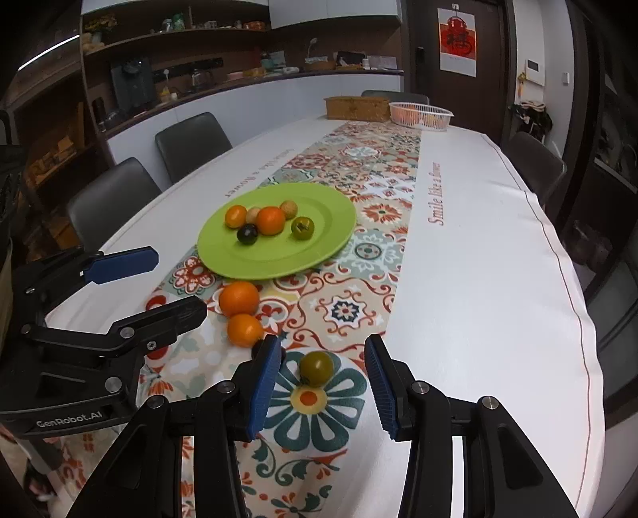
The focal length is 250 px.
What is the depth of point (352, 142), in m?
0.611
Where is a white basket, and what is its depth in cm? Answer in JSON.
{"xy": [421, 116], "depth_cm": 70.0}
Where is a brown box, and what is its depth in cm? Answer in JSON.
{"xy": [357, 108], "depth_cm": 81.0}
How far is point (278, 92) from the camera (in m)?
1.472
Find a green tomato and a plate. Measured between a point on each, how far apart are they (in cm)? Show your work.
Green tomato: pixel (316, 367), depth ≈ 17.3 cm
Plate: pixel (319, 243), depth ≈ 28.6 cm
Gap across the image ≈ 10.5 cm
Depth gap = 28.6 - 17.3 = 11.3 cm
Straight-line distance = √(gap across the image² + depth gap²) = √(10.5² + 11.3²) = 15.4 cm
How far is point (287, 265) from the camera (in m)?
0.258
